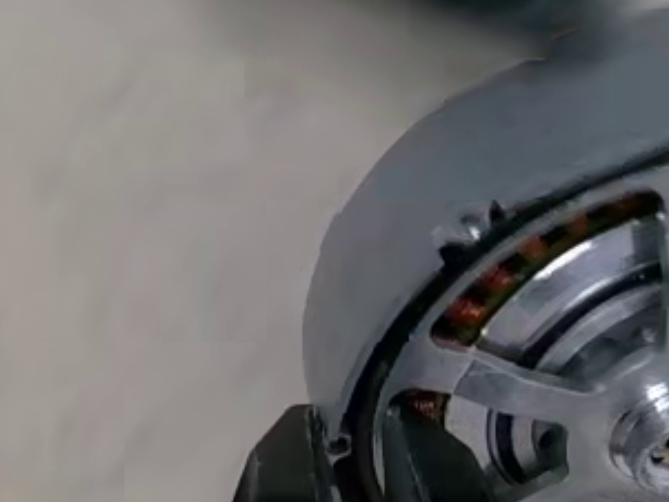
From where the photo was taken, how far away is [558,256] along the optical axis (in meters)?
0.092

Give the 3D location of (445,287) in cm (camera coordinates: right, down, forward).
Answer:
(1.1, 0.4, 9.0)

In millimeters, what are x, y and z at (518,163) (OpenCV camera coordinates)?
(18, -9, 91)

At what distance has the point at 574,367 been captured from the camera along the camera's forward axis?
0.099 metres

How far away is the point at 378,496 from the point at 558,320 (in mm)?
29

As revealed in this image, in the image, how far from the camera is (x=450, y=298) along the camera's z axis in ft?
0.294

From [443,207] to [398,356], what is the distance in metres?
0.016

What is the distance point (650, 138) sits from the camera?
0.277 feet

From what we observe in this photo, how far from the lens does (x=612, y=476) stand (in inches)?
4.12

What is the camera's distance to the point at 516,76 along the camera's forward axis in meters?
0.110

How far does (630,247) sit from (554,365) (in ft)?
0.052

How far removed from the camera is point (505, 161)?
0.304 ft

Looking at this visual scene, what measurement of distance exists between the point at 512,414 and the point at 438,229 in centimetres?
2.6

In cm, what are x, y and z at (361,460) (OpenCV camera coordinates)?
(0.3, 2.4, 9.9)

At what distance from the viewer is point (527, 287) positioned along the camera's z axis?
94 mm

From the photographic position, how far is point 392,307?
8.8 cm
